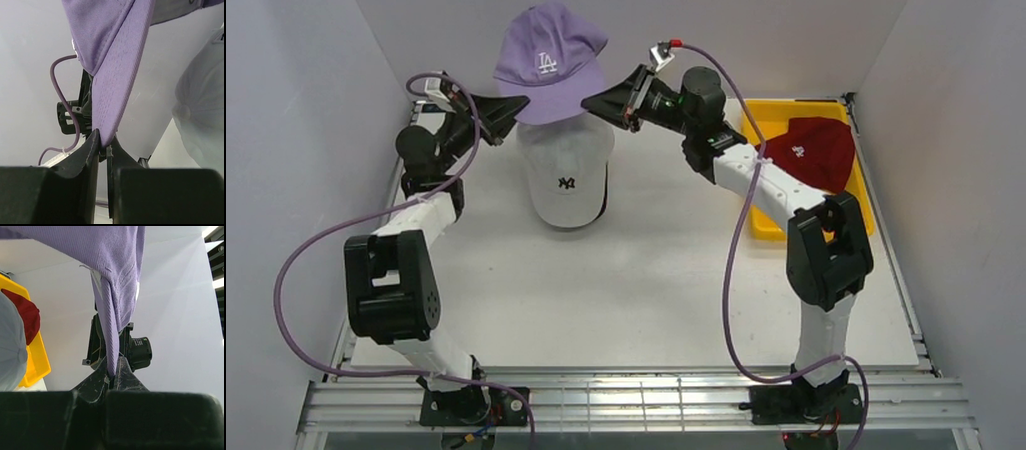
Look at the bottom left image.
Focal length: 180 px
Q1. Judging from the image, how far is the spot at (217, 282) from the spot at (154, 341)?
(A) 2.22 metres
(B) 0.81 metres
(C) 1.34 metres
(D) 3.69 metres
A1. A

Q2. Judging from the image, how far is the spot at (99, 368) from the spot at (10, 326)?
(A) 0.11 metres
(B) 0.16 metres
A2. A

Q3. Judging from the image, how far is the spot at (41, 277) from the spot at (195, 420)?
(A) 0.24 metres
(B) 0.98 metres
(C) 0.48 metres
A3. B

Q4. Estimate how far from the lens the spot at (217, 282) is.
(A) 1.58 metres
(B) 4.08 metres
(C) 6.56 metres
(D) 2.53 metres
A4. D

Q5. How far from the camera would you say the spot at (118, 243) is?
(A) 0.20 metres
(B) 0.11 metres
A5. B

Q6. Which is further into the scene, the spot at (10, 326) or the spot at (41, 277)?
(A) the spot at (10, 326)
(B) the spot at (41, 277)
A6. B

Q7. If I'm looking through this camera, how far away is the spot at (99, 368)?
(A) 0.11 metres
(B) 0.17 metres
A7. A

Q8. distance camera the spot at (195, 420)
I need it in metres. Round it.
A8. 0.03 metres

